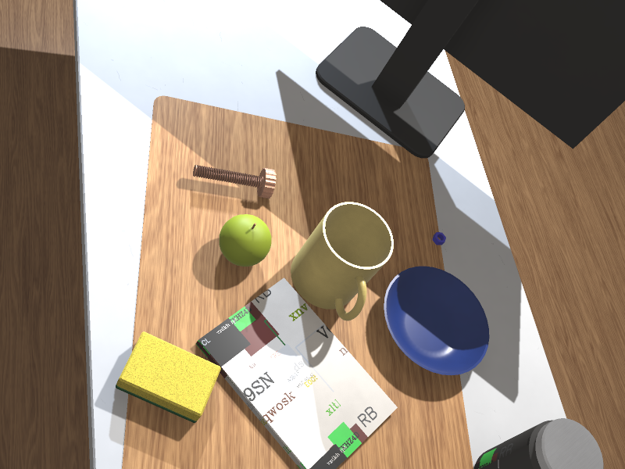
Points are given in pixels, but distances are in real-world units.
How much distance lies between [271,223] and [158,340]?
9.43 inches

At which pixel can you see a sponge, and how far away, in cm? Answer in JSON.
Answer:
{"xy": [169, 377], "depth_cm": 82.0}

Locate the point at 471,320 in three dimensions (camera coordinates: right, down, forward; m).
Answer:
(0.210, 0.113, 1.021)

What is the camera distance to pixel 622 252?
7.345 feet

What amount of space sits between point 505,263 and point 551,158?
1.321m

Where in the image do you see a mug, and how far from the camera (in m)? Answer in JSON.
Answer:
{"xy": [355, 245], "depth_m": 0.987}

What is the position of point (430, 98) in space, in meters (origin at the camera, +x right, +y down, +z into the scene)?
(0.188, -0.215, 1.226)

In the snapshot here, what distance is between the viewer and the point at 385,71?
1157 millimetres

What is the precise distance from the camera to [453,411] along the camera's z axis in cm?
96.0

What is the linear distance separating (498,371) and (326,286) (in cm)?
27.3

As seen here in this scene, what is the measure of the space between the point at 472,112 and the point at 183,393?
1697mm

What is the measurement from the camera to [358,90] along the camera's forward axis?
1175mm

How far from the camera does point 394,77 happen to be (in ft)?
3.795

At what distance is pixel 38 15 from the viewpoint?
1.892 metres

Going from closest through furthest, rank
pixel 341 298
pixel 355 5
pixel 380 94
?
pixel 341 298 → pixel 380 94 → pixel 355 5

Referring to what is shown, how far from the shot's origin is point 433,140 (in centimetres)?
118.0

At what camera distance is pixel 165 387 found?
2.667 feet

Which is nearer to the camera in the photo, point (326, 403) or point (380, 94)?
point (326, 403)

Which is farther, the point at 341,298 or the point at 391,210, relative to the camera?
the point at 391,210
